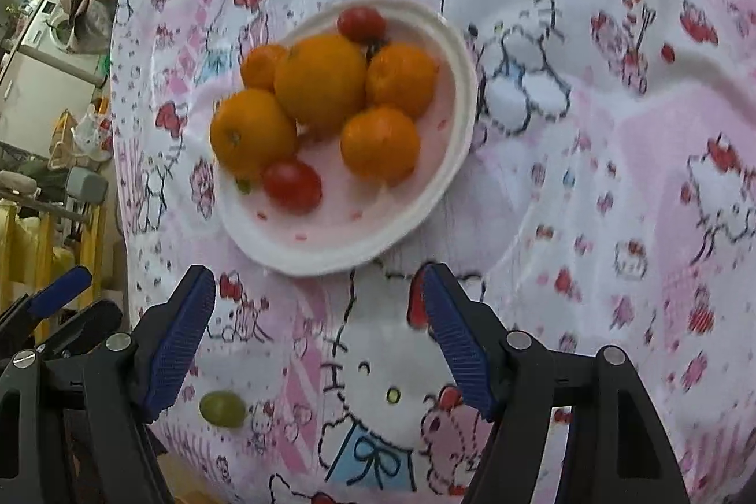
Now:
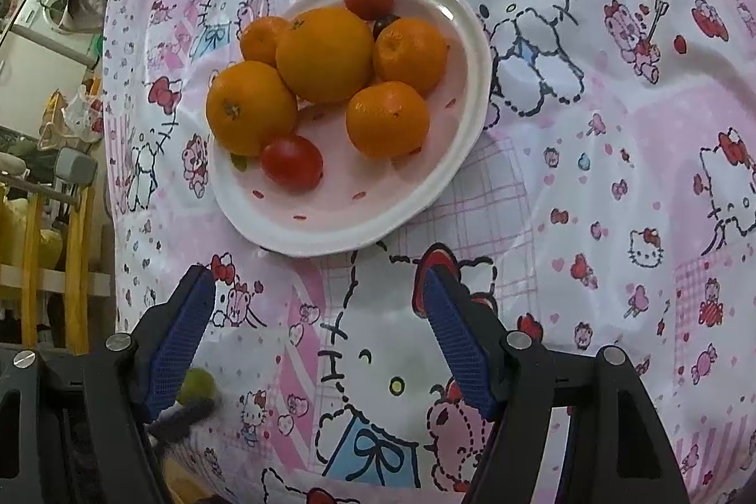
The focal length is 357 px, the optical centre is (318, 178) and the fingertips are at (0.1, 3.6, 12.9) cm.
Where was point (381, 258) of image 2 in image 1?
[377, 275]
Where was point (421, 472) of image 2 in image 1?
[416, 477]
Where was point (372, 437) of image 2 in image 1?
[371, 444]
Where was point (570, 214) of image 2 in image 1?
[555, 229]
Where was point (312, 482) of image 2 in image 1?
[316, 487]
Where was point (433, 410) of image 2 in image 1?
[427, 417]
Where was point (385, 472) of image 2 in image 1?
[383, 477]
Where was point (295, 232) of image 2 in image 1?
[297, 252]
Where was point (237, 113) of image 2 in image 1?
[239, 141]
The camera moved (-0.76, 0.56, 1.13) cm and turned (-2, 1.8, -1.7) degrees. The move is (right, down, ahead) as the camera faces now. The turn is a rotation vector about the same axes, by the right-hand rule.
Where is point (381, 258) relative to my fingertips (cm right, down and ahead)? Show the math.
Same point in image 1: (377, 275)
Lens distortion: too large to triangulate
Depth ≈ 18.4 cm
Right of the camera = (x − centre x) × depth / focal length = (381 − 318) × 18.4 / 357 = 3.2 cm
Down from the camera = (y − centre y) × depth / focal length = (258 − 178) × 18.4 / 357 = 4.1 cm
Offset = (right, down, depth) − fingertips = (3.2, 4.1, 18.4) − (0.1, 3.6, 12.9) = (3.1, 0.5, 5.5) cm
Would the fingertips close on that exact spot? no
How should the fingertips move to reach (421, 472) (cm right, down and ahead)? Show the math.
Same point in image 1: (416, 477)
Lens distortion: too large to triangulate
Depth ≈ 11.8 cm
Right of the camera ≈ 4.8 cm
Down from the camera ≈ 13.6 cm
Offset = (right, down, depth) − fingertips = (4.8, 13.6, 11.8) − (0.1, 3.6, 12.9) = (4.7, 10.0, -1.1) cm
Would the fingertips close on that exact spot? no
